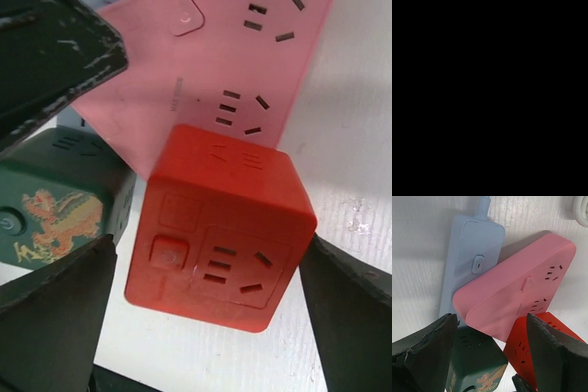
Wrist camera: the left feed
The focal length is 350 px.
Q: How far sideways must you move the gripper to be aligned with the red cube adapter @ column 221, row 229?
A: 0.2 inches to the right
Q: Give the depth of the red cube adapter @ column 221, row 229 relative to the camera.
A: 4.5 inches
